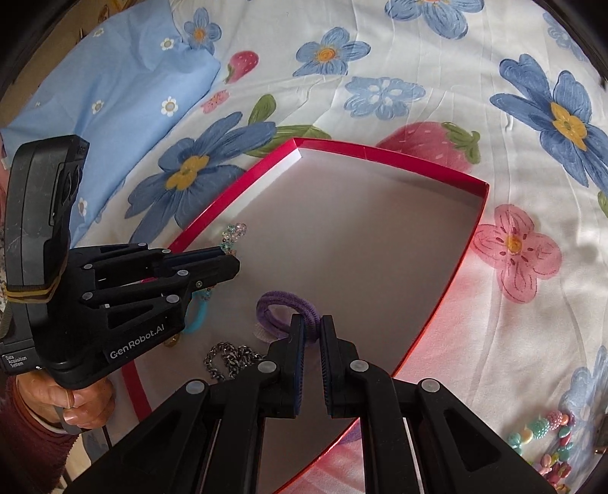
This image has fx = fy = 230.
Q1. How far does the camera sit from point column 342, row 155? Report lengths in meters. A rough figure will do.
A1. roughly 0.22 metres

Q2. What's the distance from my viewpoint to point column 482, row 217? Report lengths in meters. A rough figure will do.
A2. roughly 0.14 metres

Q3. I need the actual distance from point column 271, row 88 to point column 164, row 344, not the on-screen one. Report lengths in meters. A rough figure will do.
A3. roughly 0.42 metres

Q4. Find the distance between point column 408, row 133 and point column 342, row 155. Report lengths in meters. A rough figure will do.
A4. roughly 0.08 metres

